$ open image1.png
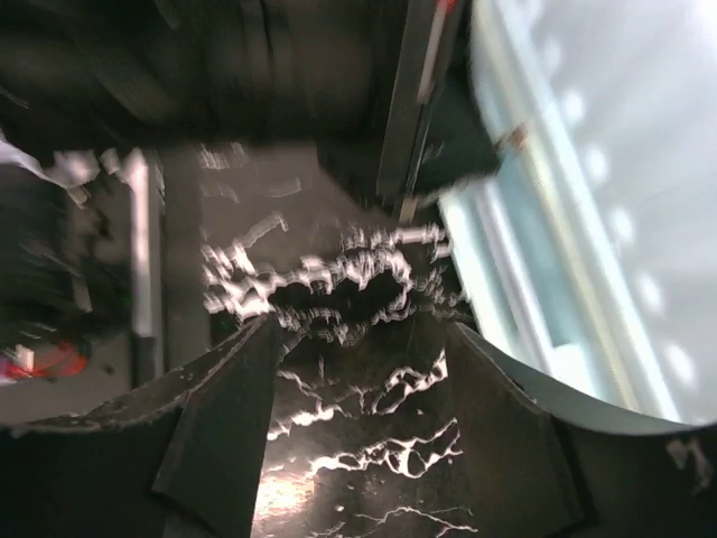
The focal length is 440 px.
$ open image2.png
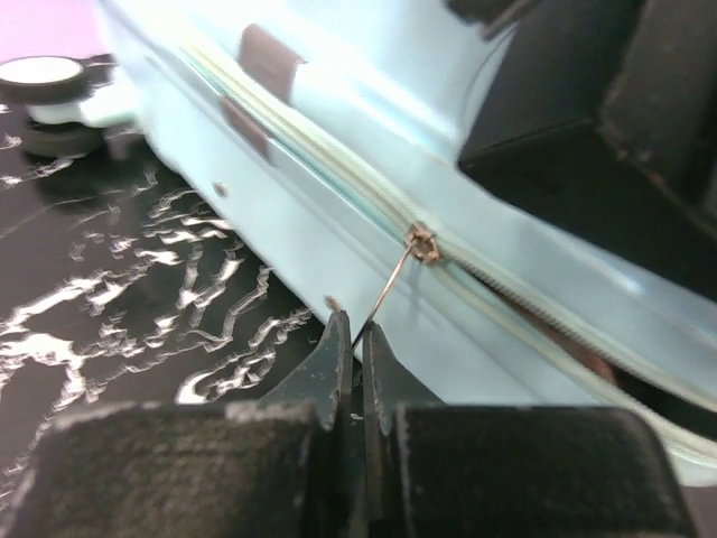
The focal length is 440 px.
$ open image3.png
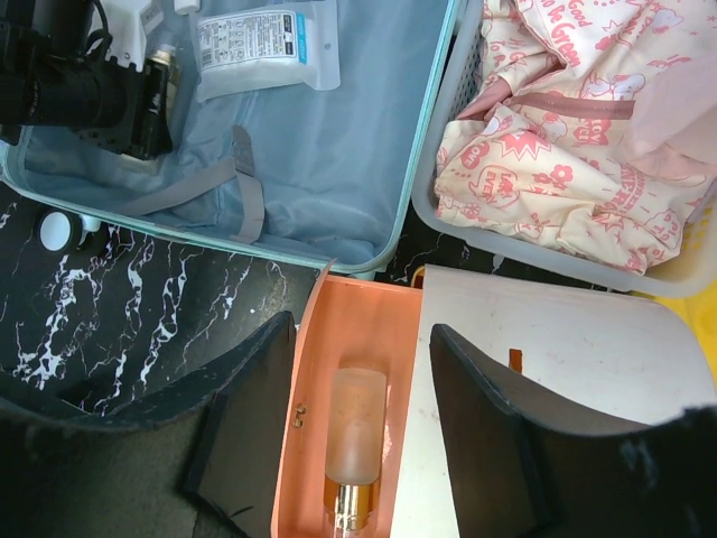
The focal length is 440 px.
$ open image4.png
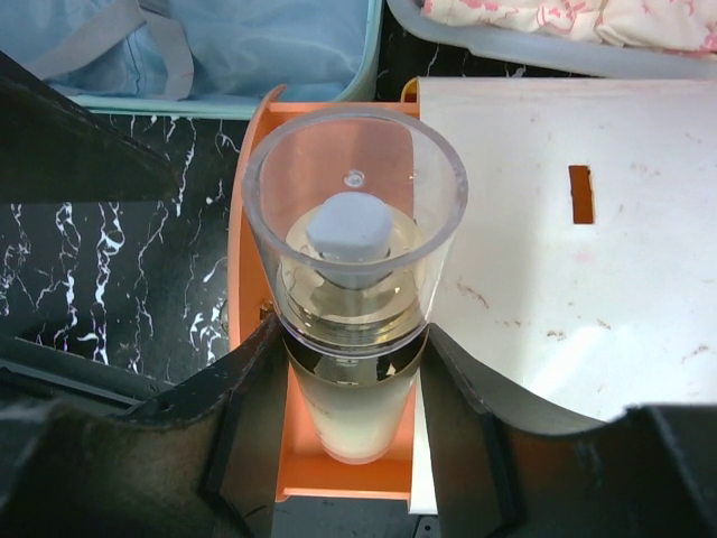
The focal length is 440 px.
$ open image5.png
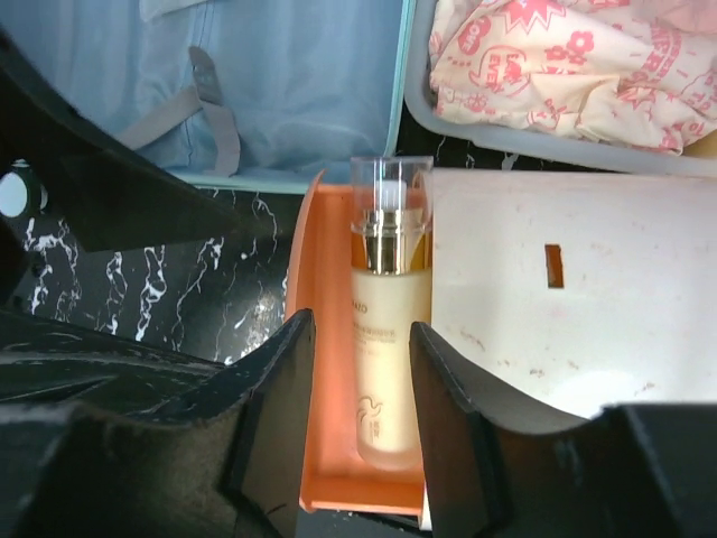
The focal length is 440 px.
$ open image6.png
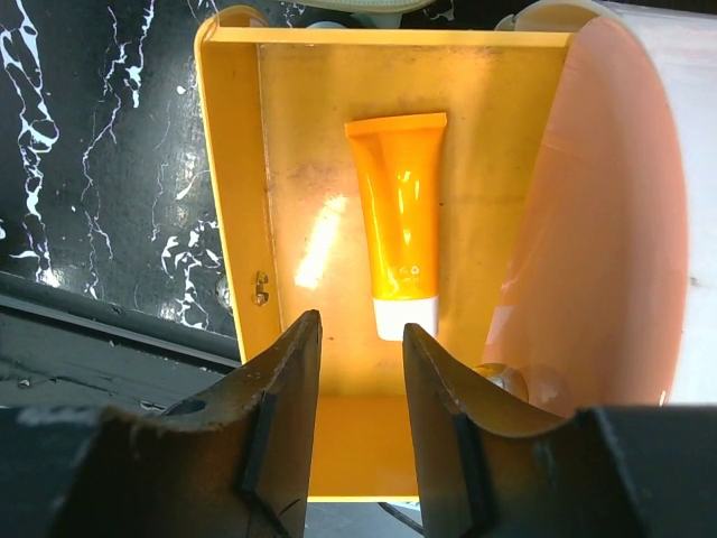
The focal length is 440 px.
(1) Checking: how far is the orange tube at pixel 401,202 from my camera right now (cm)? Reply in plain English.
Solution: The distance between the lens and the orange tube at pixel 401,202 is 20.9 cm.
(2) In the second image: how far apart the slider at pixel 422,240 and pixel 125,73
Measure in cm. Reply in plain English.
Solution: The distance from the slider at pixel 422,240 to pixel 125,73 is 25.8 cm.
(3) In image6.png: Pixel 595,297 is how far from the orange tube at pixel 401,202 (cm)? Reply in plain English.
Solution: Between the orange tube at pixel 401,202 and pixel 595,297, the distance is 11.4 cm.
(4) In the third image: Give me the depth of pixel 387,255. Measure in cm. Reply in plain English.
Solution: Looking through the camera, pixel 387,255 is about 37.8 cm away.
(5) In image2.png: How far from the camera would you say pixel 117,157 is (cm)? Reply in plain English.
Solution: Pixel 117,157 has a depth from the camera of 31.1 cm.
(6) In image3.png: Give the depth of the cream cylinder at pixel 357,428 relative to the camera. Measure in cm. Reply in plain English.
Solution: The cream cylinder at pixel 357,428 lies at roughly 27.8 cm from the camera.
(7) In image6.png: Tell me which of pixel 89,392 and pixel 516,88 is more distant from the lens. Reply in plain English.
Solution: As for pixel 89,392 and pixel 516,88, the farther away is pixel 89,392.
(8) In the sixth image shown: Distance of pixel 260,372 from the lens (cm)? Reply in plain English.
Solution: The camera's distance to pixel 260,372 comes out to 9.7 cm.
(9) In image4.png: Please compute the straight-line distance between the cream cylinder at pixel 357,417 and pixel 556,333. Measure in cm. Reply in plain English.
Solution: Between the cream cylinder at pixel 357,417 and pixel 556,333, the distance is 7.3 cm.
